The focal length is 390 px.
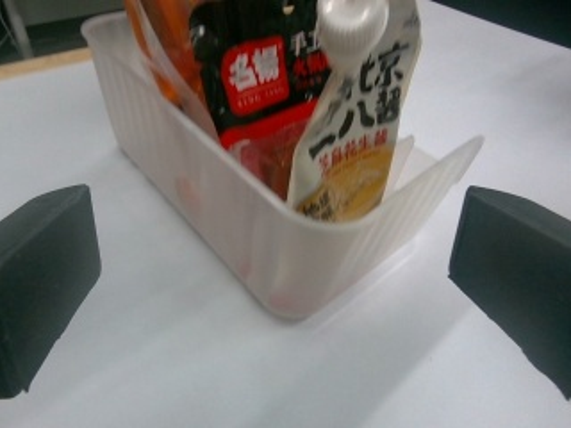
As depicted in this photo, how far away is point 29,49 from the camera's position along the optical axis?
55.26 inches

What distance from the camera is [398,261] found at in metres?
0.260

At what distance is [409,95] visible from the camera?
427mm

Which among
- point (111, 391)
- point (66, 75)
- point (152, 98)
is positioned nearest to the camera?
point (111, 391)

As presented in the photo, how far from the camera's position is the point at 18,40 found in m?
1.368

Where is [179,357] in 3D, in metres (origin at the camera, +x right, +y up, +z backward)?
(-0.055, -0.074, -0.194)

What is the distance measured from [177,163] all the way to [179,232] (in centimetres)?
5.5

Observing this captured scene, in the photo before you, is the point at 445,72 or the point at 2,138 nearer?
the point at 2,138

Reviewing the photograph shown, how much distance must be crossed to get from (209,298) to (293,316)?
4.9 centimetres

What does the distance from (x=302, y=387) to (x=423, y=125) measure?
285 mm

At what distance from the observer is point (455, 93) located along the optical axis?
0.441m

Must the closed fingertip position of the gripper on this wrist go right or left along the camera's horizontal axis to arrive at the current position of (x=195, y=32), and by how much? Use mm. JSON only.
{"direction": "left", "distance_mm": 39}

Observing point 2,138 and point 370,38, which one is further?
point 2,138

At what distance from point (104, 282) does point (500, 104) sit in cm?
42.9

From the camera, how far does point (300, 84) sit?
21.7 centimetres

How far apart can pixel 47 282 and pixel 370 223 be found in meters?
0.116

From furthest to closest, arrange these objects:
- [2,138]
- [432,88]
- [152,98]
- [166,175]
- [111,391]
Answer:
[432,88] > [2,138] > [166,175] > [152,98] > [111,391]

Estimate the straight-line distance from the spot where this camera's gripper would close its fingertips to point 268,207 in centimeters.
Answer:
4.4

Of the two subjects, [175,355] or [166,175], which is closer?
[175,355]

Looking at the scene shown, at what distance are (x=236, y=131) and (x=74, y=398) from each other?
151 millimetres

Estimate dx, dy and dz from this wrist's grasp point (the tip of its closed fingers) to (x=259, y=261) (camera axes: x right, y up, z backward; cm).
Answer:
(-1.2, -2.1, -7.4)

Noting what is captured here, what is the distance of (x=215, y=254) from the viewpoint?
0.243 meters

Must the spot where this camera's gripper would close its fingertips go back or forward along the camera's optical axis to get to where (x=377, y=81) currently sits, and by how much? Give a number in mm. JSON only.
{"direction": "forward", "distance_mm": 47}

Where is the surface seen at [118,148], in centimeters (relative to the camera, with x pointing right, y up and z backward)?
(-13.6, 5.3, -30.3)

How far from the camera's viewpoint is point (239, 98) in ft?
0.632

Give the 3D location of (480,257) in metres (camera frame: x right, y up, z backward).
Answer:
(0.042, -0.009, -0.087)

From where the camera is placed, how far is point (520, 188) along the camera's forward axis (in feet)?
1.090
